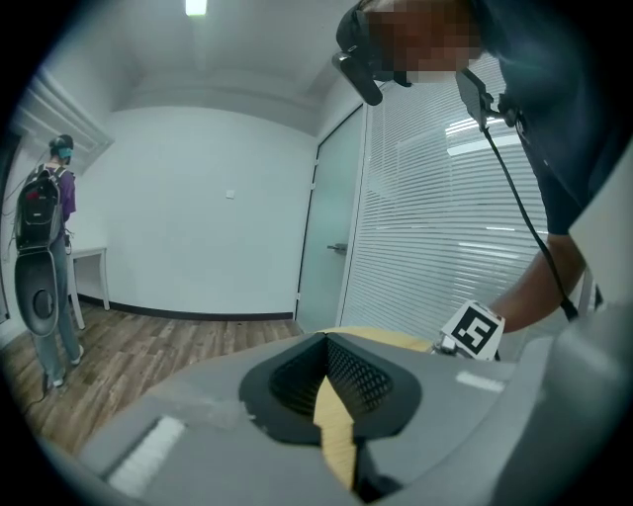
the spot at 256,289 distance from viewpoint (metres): 1.63
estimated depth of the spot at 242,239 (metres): 1.52
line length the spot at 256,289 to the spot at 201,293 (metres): 0.63
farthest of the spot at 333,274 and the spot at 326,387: spot at 333,274
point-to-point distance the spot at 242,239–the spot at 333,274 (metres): 1.05
